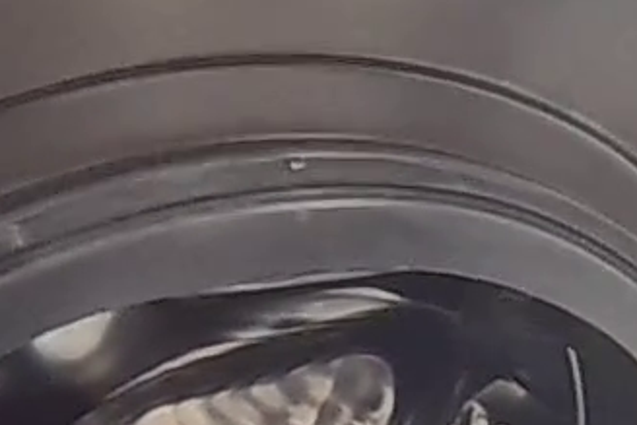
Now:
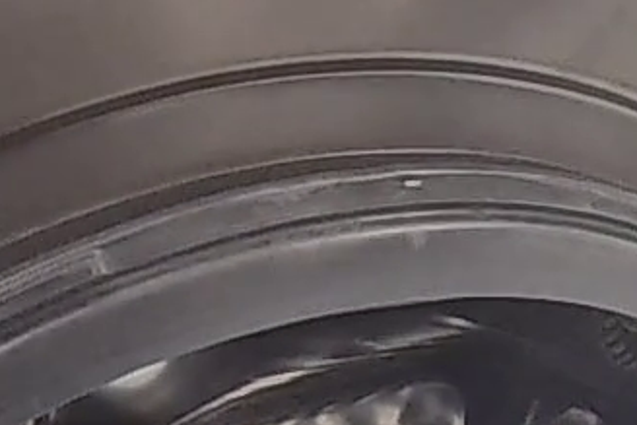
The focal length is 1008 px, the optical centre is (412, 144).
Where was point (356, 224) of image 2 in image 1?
[248, 201]
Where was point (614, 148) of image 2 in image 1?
[490, 135]
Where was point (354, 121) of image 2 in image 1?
[246, 111]
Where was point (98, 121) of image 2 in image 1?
[14, 113]
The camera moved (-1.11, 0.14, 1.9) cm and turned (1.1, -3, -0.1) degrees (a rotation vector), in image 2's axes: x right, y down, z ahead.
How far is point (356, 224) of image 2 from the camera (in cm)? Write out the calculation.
In image 1: (248, 201)
Lens distortion: small
Corrected for the turn = (248, 201) rotated by (-1.1, 3, 0.1) degrees = (301, 220)
Disparity in x = 301 - 356 = -55 px
Pixels from centre = 301 - 412 = -111 px
Depth = (focal length × move right - pixels from centre × move ahead) / disparity = (1008 × (-1.11) - (-111) × 1.9) / (-55) = (-1118.88 - (-210.9)) / (-55) = -907.98 / (-55) = 16.5 cm
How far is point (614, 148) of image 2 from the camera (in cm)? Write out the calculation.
In image 1: (490, 135)
Lens distortion: small
Corrected for the turn = (490, 135) rotated by (-1.1, 3, 0.1) degrees = (543, 155)
Disparity in x = 543 - 614 = -71 px
Pixels from centre = 543 - 412 = 131 px
Depth = (focal length × move right - pixels from centre × move ahead) / disparity = (1008 × (-1.11) - 131 × 1.9) / (-71) = (-1118.88 - 248.9) / (-71) = -1367.78 / (-71) = 19.3 cm
